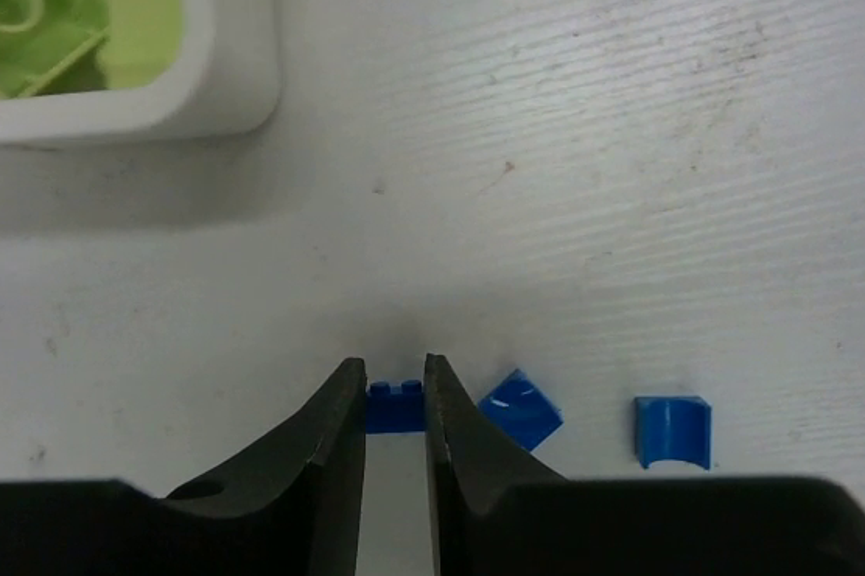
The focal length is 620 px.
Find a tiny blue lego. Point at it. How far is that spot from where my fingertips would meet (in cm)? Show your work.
Where the fingertips would meet: at (396, 370), depth ≈ 14.9 cm
Tiny blue lego: at (392, 408), depth ≈ 15.3 cm
Ahead = object depth - fingertip depth = 15.3 - 14.9 = 0.4 cm
Right of the fingertips ≈ -0.1 cm
Down from the fingertips ≈ 1.0 cm
Distance = √(ahead² + right² + down²) = √(0.4² + (-0.1)² + 1.0²) = 1.1 cm
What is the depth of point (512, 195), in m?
0.152
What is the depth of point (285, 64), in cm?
15.6
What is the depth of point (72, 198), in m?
0.167
